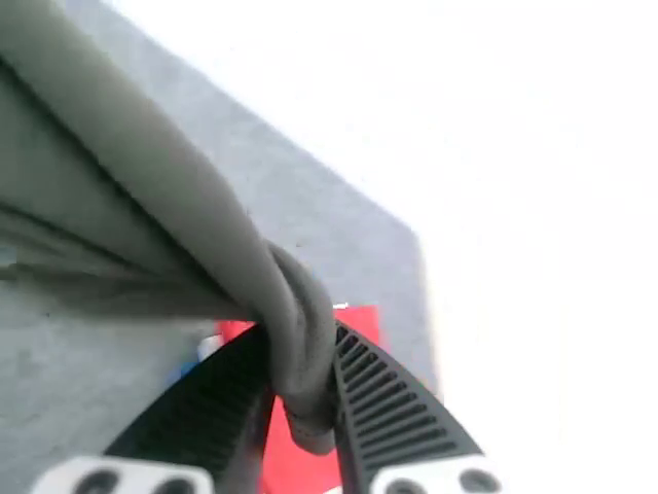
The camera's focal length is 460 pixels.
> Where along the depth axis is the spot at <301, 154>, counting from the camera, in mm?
597 millimeters
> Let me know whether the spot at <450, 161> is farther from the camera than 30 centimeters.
yes
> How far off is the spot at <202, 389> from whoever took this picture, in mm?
98 millimeters
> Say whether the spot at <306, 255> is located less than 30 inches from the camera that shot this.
yes
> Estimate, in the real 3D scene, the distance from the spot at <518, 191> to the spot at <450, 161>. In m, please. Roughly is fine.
0.11 meters
